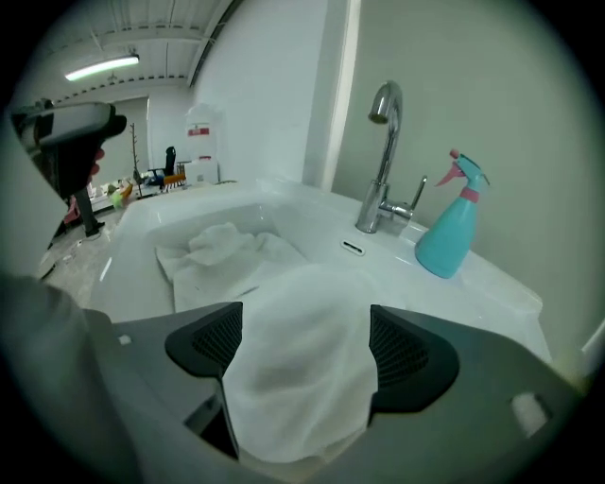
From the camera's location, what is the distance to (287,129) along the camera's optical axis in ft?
1.432

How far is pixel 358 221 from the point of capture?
0.304 meters

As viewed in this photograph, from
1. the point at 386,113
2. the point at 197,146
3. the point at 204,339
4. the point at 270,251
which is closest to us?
the point at 204,339

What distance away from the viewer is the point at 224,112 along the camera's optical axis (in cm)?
79.0

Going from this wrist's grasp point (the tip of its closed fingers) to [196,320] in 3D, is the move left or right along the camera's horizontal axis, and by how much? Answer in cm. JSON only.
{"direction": "left", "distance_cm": 4.0}

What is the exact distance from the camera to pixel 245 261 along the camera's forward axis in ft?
0.822

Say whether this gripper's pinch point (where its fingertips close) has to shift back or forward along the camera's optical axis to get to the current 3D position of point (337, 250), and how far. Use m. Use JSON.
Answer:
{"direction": "forward", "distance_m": 0.180}

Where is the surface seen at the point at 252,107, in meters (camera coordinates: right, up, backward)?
(-0.250, 0.640, -0.541)

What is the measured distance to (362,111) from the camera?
36.6 cm

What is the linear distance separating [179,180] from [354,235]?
1474 mm

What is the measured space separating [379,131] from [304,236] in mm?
405

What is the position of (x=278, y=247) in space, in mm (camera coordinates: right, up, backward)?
(-59, -25, -333)

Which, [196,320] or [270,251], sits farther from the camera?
[270,251]

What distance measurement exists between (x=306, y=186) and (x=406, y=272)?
0.366 meters

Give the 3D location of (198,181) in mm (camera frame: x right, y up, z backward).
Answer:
(-893, 471, -1007)

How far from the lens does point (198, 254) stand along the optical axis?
0.231m

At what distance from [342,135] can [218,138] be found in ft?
3.582

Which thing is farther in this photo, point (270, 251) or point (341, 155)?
point (341, 155)

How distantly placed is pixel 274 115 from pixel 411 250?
64.1cm

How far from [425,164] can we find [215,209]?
580 mm

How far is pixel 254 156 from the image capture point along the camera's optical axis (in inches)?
24.95

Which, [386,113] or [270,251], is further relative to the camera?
[270,251]

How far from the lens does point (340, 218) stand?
0.340 meters

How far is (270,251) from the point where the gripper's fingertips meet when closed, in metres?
0.217

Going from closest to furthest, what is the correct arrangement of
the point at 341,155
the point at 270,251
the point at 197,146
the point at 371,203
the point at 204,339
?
the point at 204,339
the point at 371,203
the point at 270,251
the point at 341,155
the point at 197,146

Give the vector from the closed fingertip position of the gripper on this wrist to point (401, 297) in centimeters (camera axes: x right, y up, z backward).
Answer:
(15.2, -3.7, -7.3)

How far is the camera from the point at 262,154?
0.586 metres
